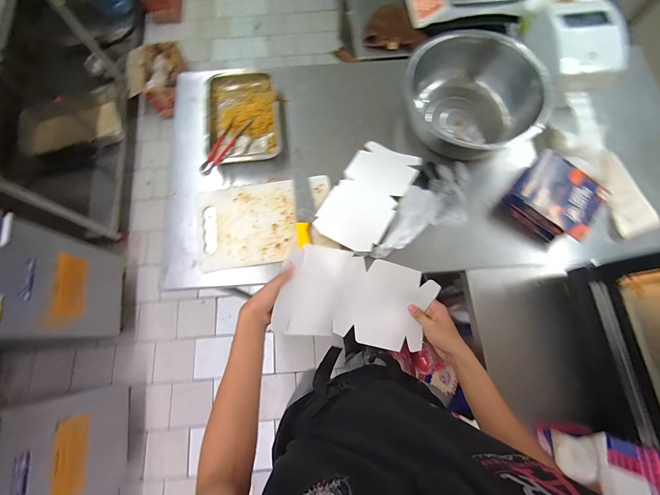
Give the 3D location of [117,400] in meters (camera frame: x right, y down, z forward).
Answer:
(-0.975, 0.699, 1.337)

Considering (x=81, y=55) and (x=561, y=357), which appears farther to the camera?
(x=81, y=55)

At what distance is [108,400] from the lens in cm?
129.4

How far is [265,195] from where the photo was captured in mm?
809

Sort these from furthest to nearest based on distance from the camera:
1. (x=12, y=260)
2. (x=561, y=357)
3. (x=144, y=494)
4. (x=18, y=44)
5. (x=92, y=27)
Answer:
1. (x=92, y=27)
2. (x=18, y=44)
3. (x=144, y=494)
4. (x=12, y=260)
5. (x=561, y=357)

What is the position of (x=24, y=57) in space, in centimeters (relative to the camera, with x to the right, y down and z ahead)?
(-172.5, -107.5, 164.9)

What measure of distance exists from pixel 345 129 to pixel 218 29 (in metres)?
2.052

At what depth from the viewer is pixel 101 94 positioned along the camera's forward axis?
170.7 cm

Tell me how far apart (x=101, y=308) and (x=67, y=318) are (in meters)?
0.173

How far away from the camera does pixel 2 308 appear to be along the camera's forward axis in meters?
0.924

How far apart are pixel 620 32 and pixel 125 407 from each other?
225.3 cm

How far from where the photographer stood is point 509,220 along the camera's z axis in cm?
79.9

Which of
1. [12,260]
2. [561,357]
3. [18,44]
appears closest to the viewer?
[561,357]

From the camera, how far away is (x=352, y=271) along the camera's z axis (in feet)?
1.929

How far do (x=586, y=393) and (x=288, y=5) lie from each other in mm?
2788

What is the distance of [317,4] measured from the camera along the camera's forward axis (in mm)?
2189

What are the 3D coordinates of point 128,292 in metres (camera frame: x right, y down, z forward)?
(-1.092, 0.241, 1.579)

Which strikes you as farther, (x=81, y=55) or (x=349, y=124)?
(x=81, y=55)

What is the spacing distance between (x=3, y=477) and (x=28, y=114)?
1813 millimetres

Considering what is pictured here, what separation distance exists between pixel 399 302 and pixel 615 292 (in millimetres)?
440

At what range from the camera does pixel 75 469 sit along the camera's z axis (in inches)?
40.51

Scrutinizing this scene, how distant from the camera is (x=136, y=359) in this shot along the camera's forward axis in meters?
1.532
